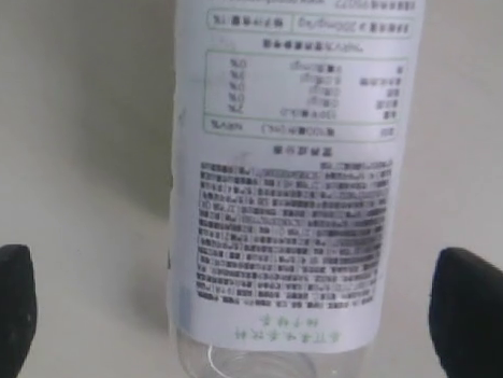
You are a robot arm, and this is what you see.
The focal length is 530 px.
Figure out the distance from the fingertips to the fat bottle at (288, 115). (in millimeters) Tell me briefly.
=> 40 millimetres away.
